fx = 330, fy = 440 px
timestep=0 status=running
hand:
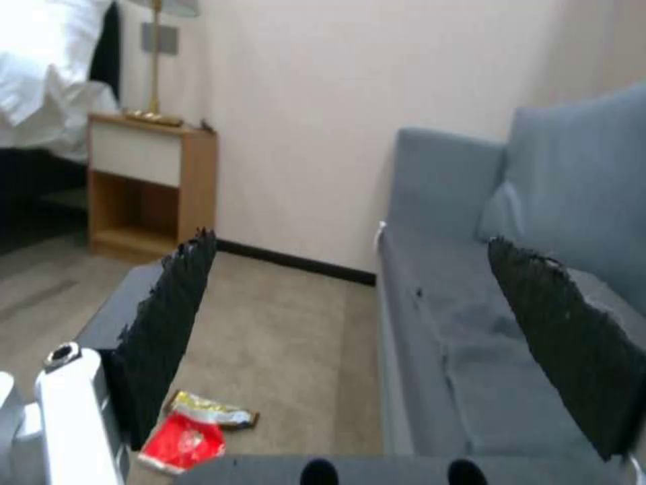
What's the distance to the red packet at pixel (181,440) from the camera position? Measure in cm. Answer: 66.1
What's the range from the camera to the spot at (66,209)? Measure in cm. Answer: 172.4
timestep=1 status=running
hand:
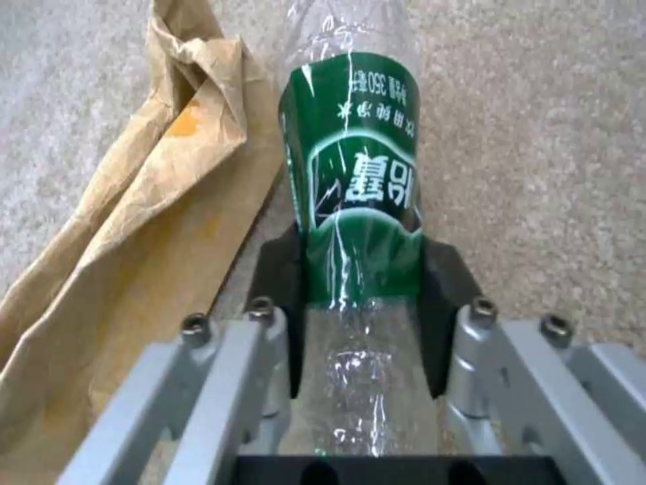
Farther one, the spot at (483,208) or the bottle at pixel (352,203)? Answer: spot at (483,208)
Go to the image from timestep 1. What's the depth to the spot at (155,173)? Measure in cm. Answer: 12.9
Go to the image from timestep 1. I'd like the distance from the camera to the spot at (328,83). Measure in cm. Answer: 11.0
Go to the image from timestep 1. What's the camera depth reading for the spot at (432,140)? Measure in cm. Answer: 18.1
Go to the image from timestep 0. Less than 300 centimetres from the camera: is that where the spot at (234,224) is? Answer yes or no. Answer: Yes
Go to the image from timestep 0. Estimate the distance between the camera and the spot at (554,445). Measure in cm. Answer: 34.5
